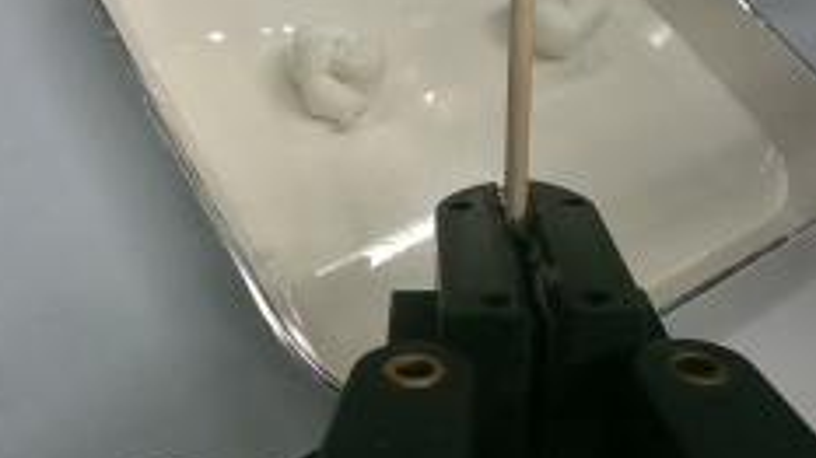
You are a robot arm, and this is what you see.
How wide is the marshmallow at (x=330, y=57), so I know how far to open the claw? Measure in cm.
Answer:
2.1 centimetres.
